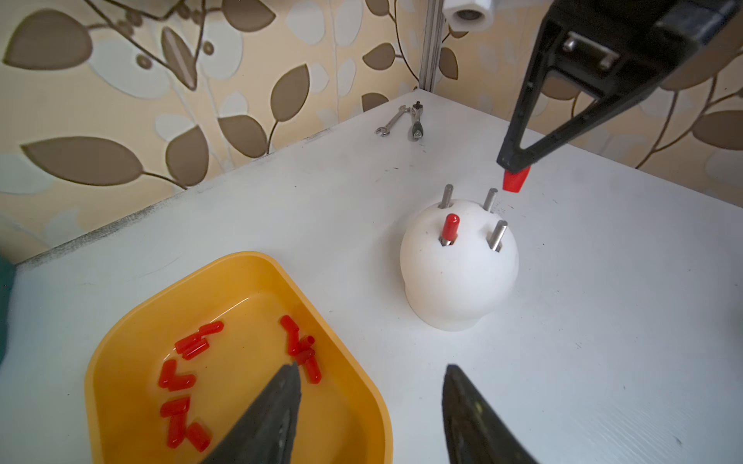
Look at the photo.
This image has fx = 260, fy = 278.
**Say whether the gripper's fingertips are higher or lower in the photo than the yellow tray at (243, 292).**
lower

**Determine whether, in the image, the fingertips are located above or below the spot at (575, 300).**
below

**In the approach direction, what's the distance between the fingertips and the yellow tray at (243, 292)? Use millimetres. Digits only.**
181

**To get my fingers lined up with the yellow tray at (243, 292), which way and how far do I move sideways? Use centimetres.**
left by 15

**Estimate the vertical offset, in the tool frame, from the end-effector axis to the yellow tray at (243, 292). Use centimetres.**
down by 11

